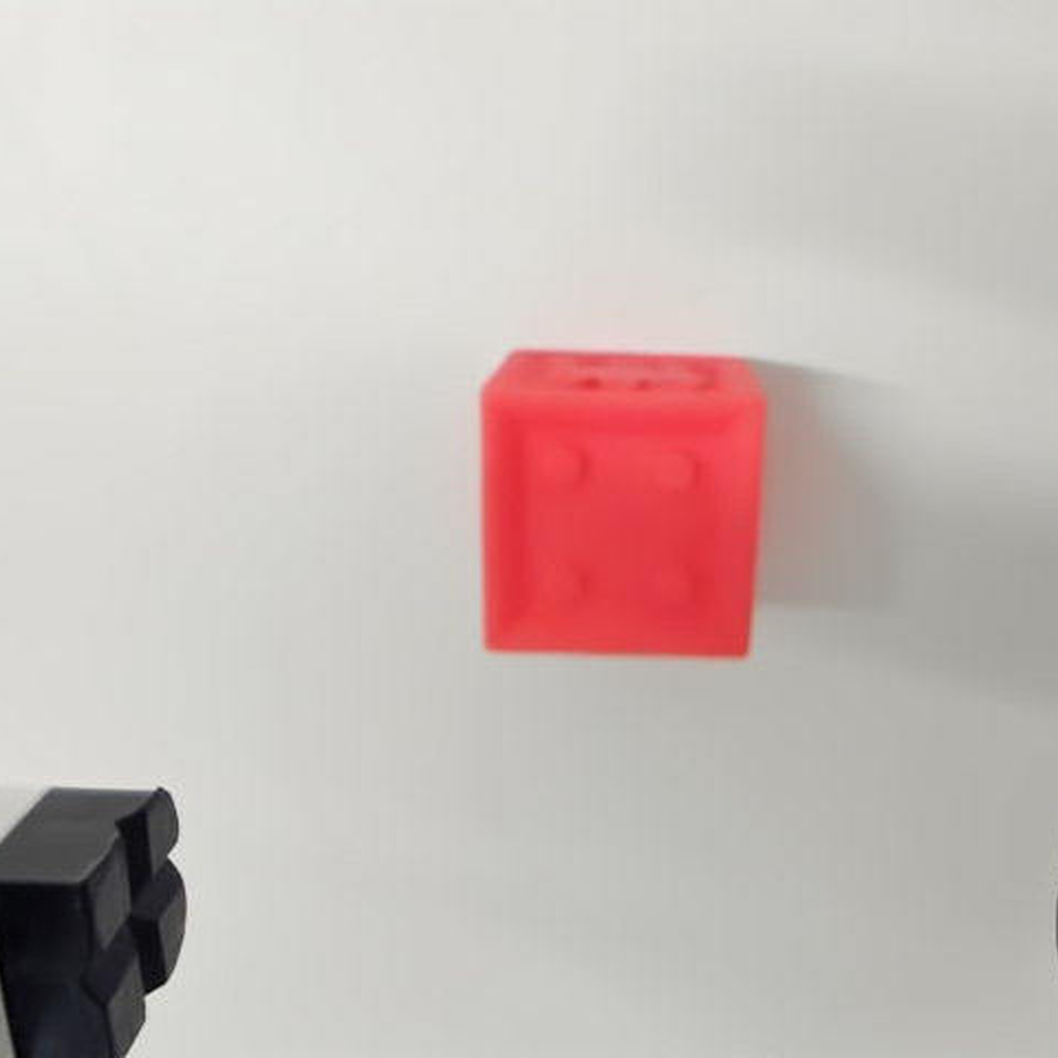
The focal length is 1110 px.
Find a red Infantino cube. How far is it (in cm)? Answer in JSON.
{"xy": [622, 461], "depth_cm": 21.2}
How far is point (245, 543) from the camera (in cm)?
26.7
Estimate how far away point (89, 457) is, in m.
0.261
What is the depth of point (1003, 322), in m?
0.253
